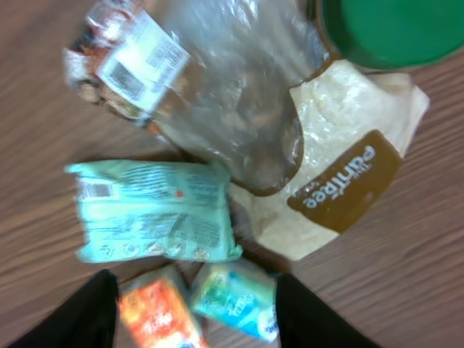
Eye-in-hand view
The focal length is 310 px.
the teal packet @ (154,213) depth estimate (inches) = 8.7
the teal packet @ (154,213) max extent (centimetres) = 11.0
